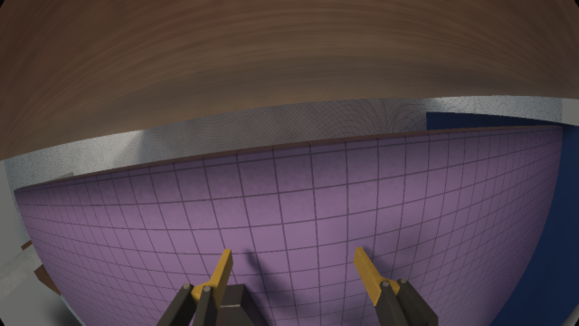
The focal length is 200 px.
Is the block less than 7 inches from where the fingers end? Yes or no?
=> yes
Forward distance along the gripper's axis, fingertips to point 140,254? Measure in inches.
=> 1 inch
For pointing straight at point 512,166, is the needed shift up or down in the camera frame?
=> up
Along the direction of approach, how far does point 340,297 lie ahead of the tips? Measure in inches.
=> 1 inch
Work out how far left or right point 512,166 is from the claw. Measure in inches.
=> right: 14 inches
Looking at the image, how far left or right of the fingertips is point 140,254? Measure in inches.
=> left: 7 inches
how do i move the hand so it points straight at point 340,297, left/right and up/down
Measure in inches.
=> right: 2 inches / down: 4 inches
